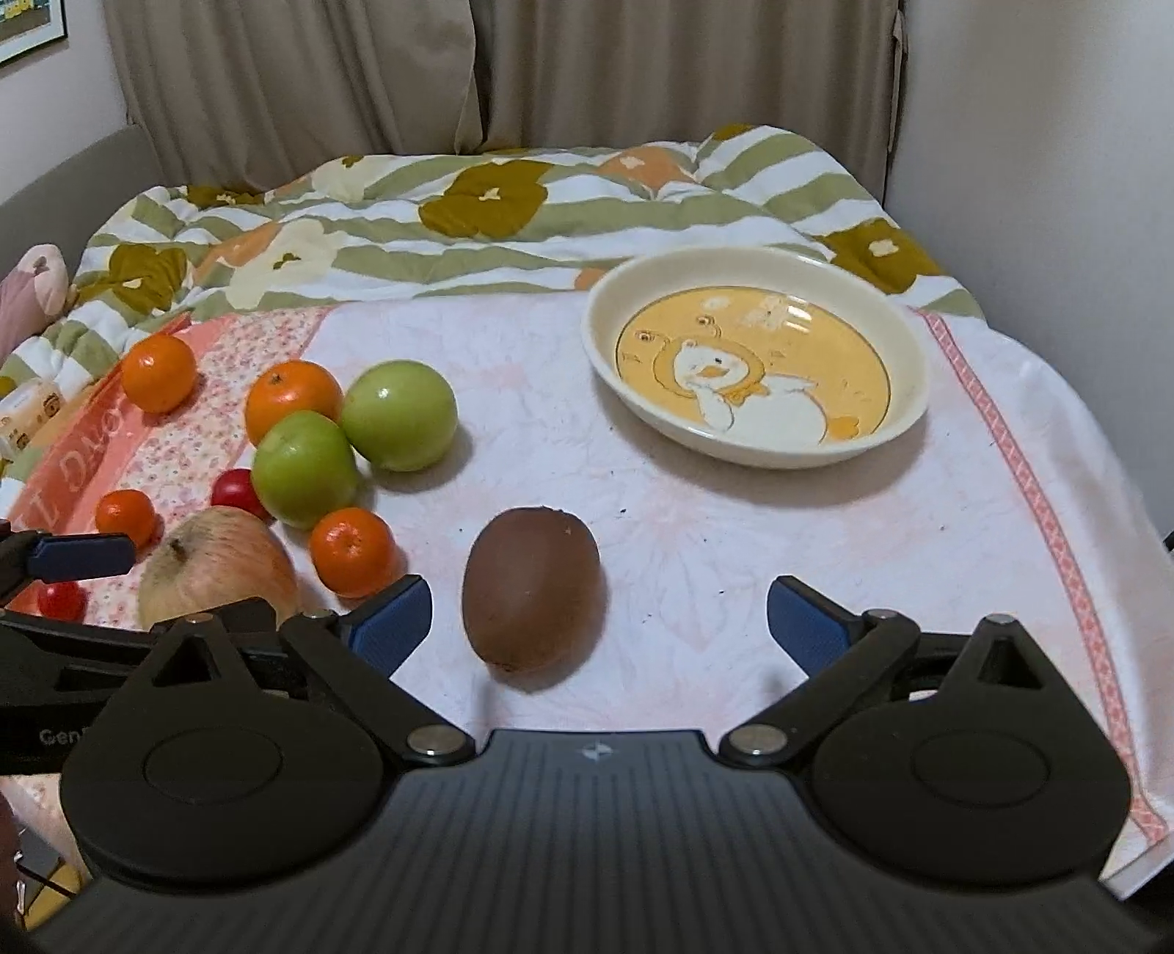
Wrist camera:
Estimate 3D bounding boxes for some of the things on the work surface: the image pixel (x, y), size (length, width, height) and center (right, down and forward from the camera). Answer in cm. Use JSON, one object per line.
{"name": "brown kiwi fruit", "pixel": [532, 590], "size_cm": [5.7, 4.8, 3.4], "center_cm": [-2.0, 4.6, 20.0]}

